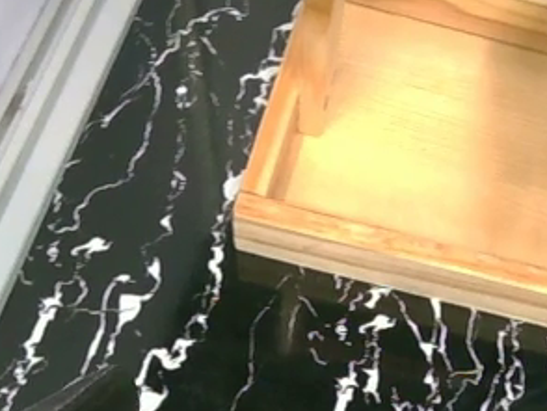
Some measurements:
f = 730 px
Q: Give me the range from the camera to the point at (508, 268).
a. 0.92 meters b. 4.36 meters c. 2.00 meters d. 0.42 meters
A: d
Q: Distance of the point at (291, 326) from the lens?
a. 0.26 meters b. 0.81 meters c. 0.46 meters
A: c
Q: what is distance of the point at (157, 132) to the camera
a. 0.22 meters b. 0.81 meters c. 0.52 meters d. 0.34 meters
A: c
